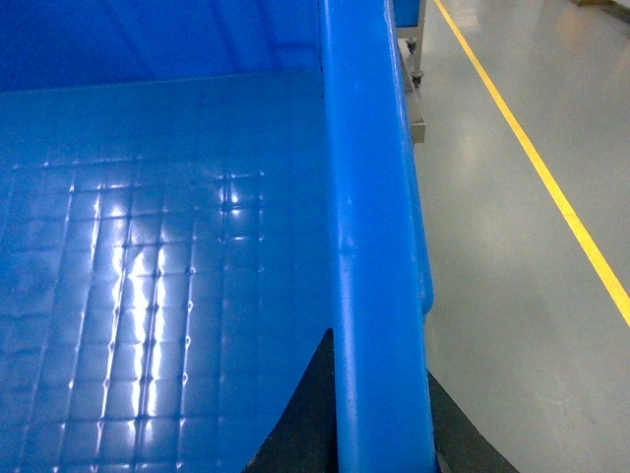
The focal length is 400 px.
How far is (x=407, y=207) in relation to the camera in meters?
0.07

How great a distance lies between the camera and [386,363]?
6.6 cm

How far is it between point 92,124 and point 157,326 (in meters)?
0.16

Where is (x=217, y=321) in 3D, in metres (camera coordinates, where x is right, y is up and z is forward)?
(-0.062, -0.045, 0.232)

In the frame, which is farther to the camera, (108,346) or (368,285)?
(108,346)

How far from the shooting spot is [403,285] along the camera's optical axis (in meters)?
0.07

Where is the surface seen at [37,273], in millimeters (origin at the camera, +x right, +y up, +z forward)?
(-181, -18, 250)

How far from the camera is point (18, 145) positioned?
0.28 m

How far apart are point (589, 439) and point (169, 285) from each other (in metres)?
1.28

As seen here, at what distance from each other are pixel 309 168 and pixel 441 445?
0.721ft

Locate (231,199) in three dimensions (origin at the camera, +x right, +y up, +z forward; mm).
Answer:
(-59, 30, 259)

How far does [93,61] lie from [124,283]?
159mm

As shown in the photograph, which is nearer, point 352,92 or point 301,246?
point 352,92

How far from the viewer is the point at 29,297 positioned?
245 millimetres

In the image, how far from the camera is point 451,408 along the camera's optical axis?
6.7 cm

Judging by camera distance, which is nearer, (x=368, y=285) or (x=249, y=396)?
(x=368, y=285)

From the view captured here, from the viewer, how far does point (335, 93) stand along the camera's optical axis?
0.08 m

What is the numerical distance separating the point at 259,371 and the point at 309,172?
128 mm

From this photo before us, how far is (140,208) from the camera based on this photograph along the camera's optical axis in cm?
26.1

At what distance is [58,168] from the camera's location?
0.27m

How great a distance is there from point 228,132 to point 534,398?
47.17 inches
